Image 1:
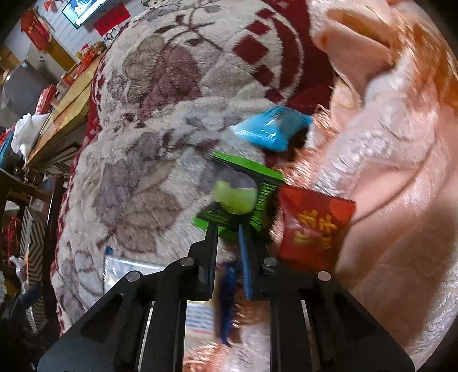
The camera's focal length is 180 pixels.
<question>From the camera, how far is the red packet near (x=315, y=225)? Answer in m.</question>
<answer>The range from the camera to the red packet near (x=315, y=225) is 0.091 meters.</answer>
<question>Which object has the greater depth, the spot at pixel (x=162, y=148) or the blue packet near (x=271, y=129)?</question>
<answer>In terms of distance to the camera, between the spot at pixel (x=162, y=148) and the blue packet near (x=271, y=129) the larger belongs to the spot at pixel (x=162, y=148).</answer>
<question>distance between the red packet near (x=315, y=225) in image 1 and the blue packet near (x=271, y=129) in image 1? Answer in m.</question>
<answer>Measured in 3D, the distance from the red packet near (x=315, y=225) in image 1 to the blue packet near (x=271, y=129) in image 1 is 0.077 meters.</answer>
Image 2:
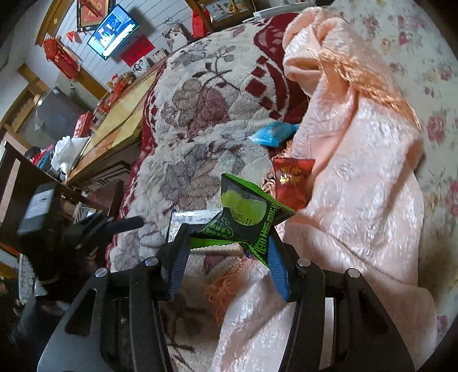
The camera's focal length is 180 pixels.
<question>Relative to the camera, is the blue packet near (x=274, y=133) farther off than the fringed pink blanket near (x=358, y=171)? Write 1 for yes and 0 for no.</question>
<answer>1</answer>
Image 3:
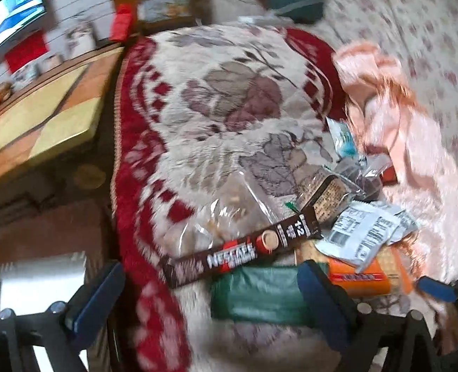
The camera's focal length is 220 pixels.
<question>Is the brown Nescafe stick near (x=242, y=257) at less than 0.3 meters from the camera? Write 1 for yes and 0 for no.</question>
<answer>1</answer>
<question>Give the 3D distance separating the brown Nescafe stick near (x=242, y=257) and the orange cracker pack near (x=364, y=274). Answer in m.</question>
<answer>The real-world distance between the brown Nescafe stick near (x=242, y=257) and the orange cracker pack near (x=364, y=274) is approximately 0.114 meters.</answer>
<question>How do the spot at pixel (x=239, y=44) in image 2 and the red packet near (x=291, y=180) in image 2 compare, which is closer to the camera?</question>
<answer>The spot at pixel (x=239, y=44) in image 2 and the red packet near (x=291, y=180) in image 2 differ in depth, and the closer of them is the red packet near (x=291, y=180) in image 2.</answer>
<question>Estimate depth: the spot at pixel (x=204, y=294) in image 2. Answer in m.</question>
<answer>Relative to the camera, the spot at pixel (x=204, y=294) in image 2 sits at a depth of 0.178 meters.</answer>
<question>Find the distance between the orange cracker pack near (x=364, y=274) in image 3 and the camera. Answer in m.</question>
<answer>The orange cracker pack near (x=364, y=274) in image 3 has a depth from the camera of 0.152 meters.</answer>
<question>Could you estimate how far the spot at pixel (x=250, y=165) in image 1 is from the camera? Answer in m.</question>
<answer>The scene depth at the spot at pixel (x=250, y=165) in image 1 is 0.130 meters.</answer>
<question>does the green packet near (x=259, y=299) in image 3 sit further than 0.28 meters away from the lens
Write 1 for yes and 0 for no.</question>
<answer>0</answer>
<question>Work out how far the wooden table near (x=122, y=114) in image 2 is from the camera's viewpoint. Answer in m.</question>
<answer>The wooden table near (x=122, y=114) in image 2 is at a depth of 0.755 meters.</answer>
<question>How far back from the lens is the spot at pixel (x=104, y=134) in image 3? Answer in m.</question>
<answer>Measured from the camera, the spot at pixel (x=104, y=134) in image 3 is 0.416 meters away.</answer>
